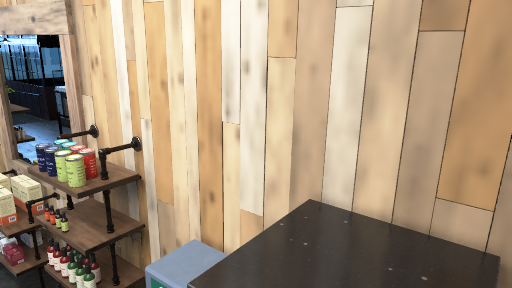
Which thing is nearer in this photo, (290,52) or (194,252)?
(290,52)

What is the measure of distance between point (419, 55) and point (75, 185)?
161.6 cm

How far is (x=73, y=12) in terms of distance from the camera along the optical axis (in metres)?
2.083

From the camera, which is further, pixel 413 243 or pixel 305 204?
pixel 305 204

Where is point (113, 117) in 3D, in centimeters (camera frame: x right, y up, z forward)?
(-84.5, 15.7, 205.2)

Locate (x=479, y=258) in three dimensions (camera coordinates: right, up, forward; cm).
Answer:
(61.3, -31.4, 94.8)

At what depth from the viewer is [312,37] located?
1191 mm

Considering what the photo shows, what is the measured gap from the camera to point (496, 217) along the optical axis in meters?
0.976

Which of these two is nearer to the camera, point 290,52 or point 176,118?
point 290,52

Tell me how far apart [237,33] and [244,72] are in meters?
0.155

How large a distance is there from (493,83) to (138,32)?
153.2 cm

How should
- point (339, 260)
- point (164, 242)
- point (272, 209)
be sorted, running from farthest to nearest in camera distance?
1. point (164, 242)
2. point (272, 209)
3. point (339, 260)

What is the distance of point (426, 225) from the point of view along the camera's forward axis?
43.19 inches

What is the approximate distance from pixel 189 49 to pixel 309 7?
616 mm

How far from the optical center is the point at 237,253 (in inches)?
37.39

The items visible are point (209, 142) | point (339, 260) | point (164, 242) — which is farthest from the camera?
point (164, 242)

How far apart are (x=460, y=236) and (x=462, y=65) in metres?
0.504

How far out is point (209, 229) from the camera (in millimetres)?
1740

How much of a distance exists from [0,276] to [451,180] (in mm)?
3727

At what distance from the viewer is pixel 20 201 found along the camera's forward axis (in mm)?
2886

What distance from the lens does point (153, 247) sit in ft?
6.870

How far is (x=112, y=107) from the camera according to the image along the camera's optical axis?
2.035 metres

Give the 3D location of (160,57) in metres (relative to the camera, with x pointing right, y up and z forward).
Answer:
(-0.466, 0.423, 1.689)
